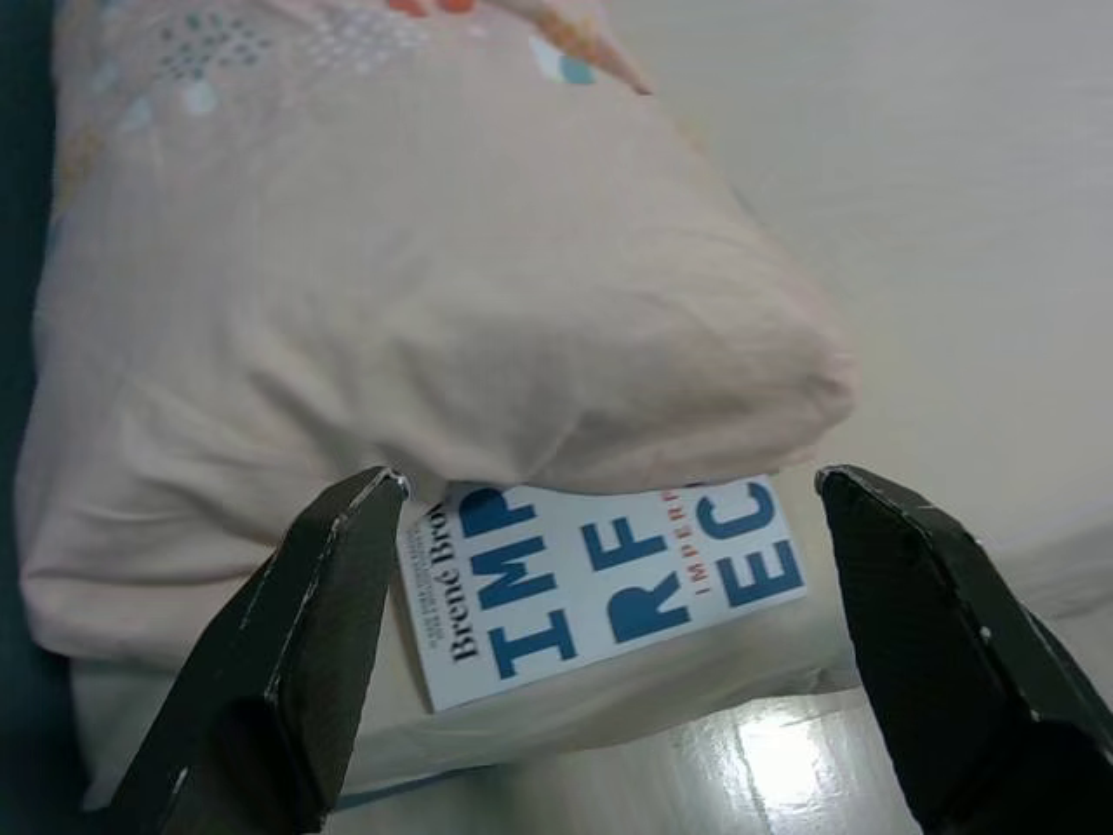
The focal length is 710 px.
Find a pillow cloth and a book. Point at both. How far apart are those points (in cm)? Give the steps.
Pillow cloth: at (360, 233), depth ≈ 30.9 cm
Book: at (534, 583), depth ≈ 37.2 cm
Offset across the image ≈ 18.3 cm
Depth offset = 37.2 - 30.9 = 6.3 cm
Straight-line distance = √(offset across the image² + depth offset²) = √(18.3² + 6.3²) = 19.4 cm
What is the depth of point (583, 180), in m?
0.344
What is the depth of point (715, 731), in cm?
75.9
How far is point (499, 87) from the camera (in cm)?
36.7
